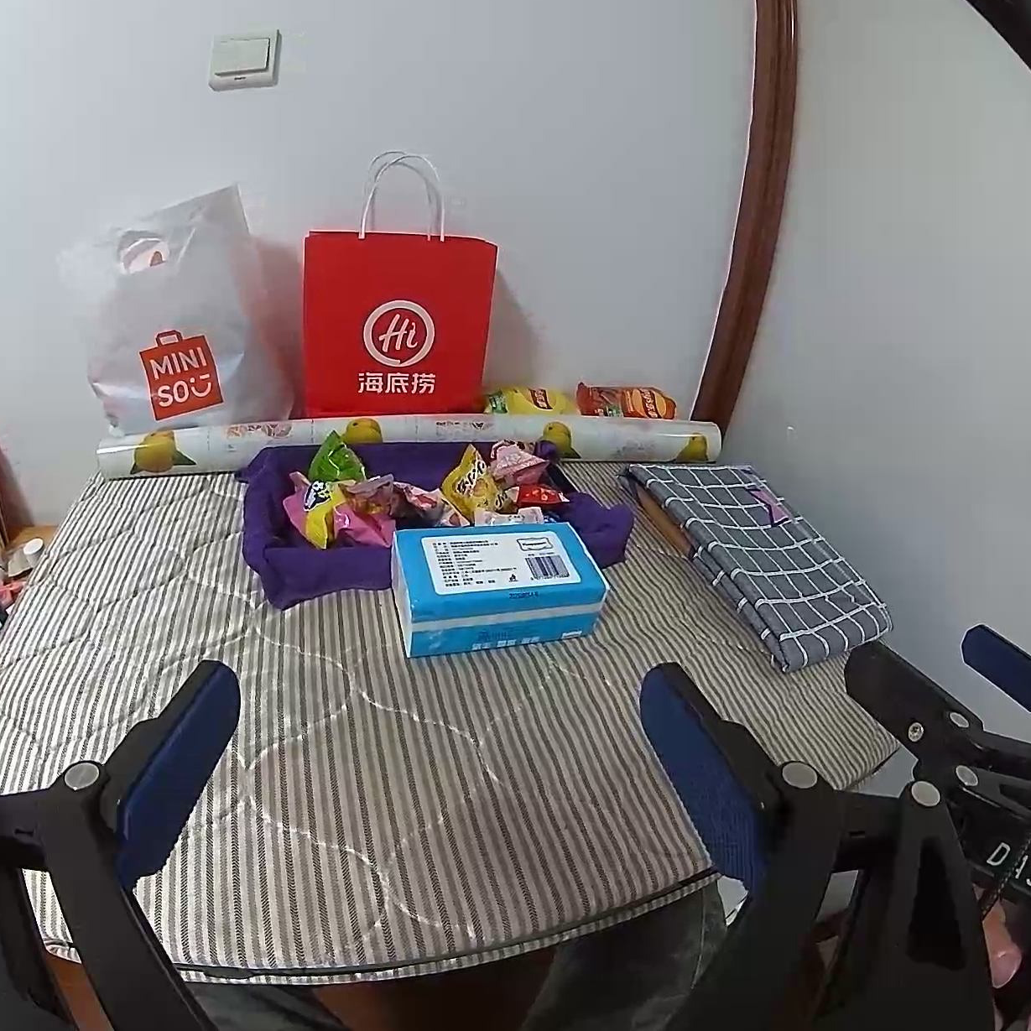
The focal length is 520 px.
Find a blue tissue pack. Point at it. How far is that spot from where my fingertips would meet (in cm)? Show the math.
Where the fingertips would meet: pixel (439, 657), depth ~ 13.1 cm
Blue tissue pack: pixel (502, 585), depth ~ 37.0 cm
Forward = object depth - fingertip depth = 37.0 - 13.1 = 23.9 cm
Right of the fingertips ~ 4.5 cm
Down from the fingertips ~ 1.1 cm
Total distance = sqrt(forward**2 + right**2 + down**2) = sqrt(23.9**2 + 4.5**2 + 1.1**2) = 24.3 cm
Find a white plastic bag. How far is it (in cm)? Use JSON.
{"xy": [166, 290], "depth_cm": 45.6}
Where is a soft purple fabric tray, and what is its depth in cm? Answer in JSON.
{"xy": [292, 570], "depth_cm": 41.0}
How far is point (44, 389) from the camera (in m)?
0.602
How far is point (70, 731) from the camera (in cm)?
27.2
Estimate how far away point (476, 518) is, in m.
0.491
